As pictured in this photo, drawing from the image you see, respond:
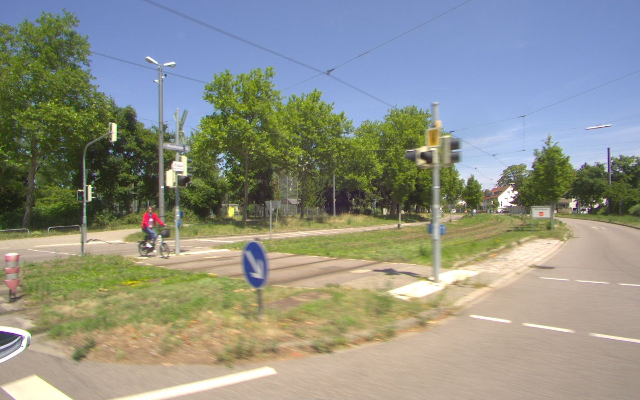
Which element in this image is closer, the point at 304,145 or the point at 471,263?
the point at 471,263

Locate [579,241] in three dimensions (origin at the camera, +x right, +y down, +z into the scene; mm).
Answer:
(13707, 1809, 17336)

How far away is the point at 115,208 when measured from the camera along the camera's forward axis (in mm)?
30622

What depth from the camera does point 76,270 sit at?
8.57 m

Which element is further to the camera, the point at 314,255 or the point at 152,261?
the point at 314,255

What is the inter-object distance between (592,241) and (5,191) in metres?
46.6

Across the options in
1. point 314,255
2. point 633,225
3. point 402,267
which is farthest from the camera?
point 633,225

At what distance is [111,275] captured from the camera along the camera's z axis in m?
7.90

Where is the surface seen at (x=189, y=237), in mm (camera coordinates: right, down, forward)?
(-8739, 1997, 21765)

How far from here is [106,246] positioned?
53.3 ft

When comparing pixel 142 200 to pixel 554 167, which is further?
pixel 142 200

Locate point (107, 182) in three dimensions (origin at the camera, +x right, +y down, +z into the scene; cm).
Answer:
(-1889, -205, 2900)

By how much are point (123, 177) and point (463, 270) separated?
29602 millimetres

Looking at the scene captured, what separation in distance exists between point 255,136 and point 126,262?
16983 mm

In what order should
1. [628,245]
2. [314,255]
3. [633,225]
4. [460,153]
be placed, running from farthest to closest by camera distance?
[633,225], [628,245], [314,255], [460,153]

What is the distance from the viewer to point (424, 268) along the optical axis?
345 inches

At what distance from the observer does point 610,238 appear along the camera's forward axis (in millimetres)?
19114

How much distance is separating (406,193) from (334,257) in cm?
1630

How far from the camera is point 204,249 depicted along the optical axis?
13.8 m

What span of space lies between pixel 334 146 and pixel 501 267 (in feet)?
80.3

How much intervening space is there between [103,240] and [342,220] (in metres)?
24.4

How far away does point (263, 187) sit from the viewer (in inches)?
1629

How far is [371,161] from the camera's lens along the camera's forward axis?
43660 millimetres
